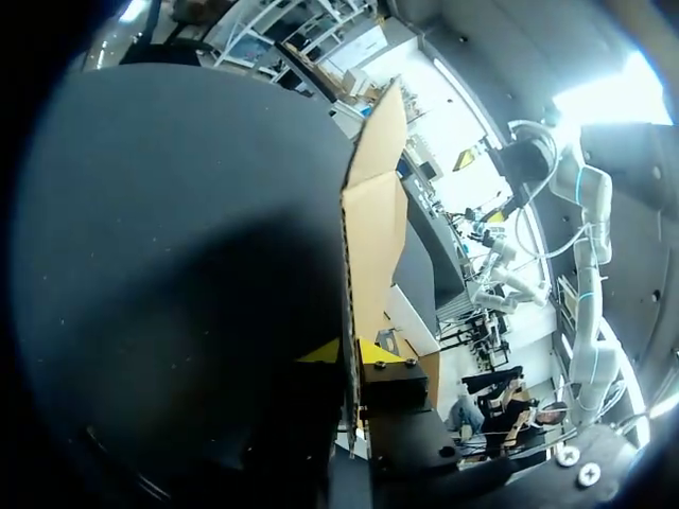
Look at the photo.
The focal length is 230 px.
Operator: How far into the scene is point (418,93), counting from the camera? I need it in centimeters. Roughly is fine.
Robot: It's roughly 343 cm from the lens.
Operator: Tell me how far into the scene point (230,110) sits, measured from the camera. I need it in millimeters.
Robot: Approximately 232 mm.
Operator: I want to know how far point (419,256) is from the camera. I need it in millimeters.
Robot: I'd estimate 620 mm.
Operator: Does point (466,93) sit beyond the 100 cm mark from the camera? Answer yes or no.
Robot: yes
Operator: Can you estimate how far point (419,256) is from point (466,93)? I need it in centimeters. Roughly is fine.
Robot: Roughly 448 cm in a straight line.
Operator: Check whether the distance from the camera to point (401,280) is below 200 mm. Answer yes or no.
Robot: no
